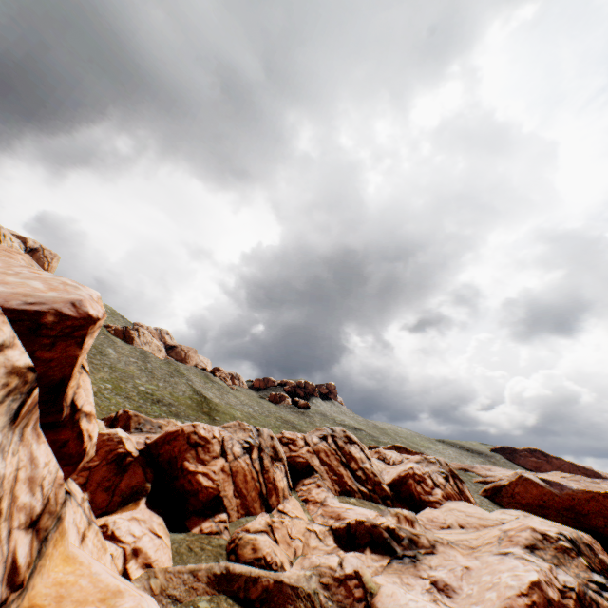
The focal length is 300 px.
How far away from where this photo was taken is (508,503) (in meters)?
48.2

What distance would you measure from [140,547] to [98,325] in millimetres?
15124

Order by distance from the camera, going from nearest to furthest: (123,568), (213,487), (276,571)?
(123,568)
(276,571)
(213,487)

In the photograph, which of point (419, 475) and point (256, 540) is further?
point (419, 475)

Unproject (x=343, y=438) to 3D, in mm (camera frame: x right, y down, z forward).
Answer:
(5949, 20285, 45875)

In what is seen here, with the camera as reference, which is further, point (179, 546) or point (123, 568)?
point (179, 546)

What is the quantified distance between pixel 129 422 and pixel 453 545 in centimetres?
3404

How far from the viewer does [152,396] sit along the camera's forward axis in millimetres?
52625

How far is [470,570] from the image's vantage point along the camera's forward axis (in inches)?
821

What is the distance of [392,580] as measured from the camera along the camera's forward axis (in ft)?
69.0

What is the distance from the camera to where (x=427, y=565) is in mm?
22484

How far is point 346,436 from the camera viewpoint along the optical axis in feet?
152

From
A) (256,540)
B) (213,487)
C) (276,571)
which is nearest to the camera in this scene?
(276,571)

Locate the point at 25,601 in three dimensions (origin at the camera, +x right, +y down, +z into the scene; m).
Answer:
(-6.65, 7.10, 7.25)

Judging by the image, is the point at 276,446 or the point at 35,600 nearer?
the point at 35,600

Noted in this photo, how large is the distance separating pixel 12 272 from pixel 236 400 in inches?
2611

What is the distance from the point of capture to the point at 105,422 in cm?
3441

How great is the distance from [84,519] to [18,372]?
38.3ft

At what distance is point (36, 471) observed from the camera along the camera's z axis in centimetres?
845

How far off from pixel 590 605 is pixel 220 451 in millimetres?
26905

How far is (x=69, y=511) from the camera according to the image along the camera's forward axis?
43.9 ft

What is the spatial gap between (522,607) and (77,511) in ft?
75.6

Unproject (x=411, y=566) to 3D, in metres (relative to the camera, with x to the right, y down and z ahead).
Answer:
(7.92, 19.29, 22.33)
